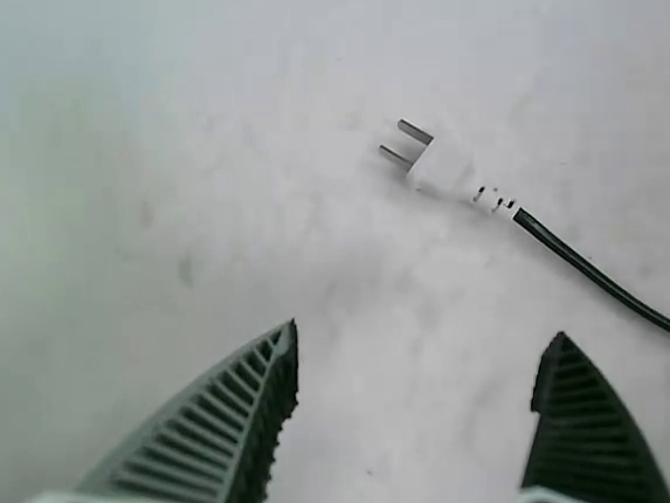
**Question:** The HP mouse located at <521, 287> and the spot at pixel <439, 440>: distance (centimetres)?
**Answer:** No HP mouse in this image.

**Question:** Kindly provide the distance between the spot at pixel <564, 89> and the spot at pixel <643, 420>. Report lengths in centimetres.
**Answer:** About 10.6 cm.

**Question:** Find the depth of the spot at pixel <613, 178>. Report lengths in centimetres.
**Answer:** About 17.5 cm.

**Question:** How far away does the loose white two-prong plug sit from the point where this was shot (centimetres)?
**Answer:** About 16.6 cm.

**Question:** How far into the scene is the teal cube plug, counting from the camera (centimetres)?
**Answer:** No teal cube plug in view.

